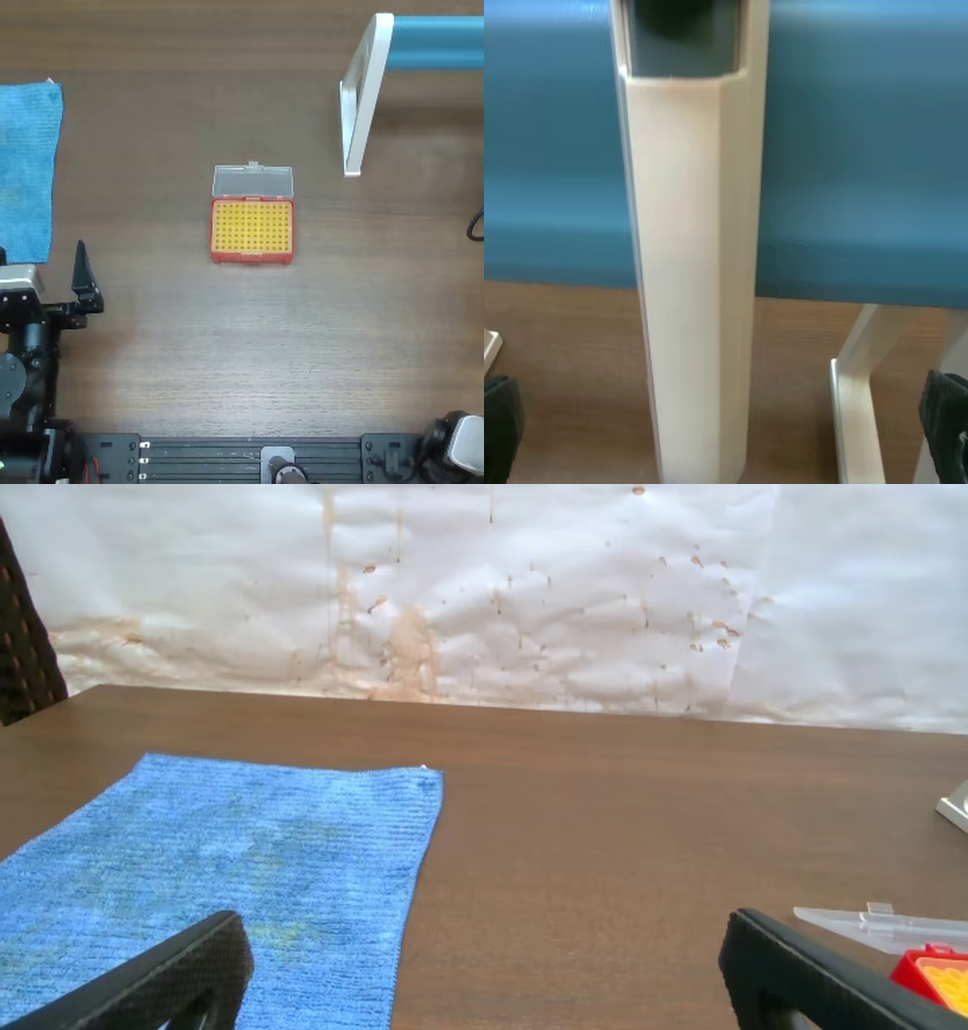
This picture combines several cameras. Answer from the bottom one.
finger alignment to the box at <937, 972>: Right 22cm; down 13cm
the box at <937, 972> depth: 24cm
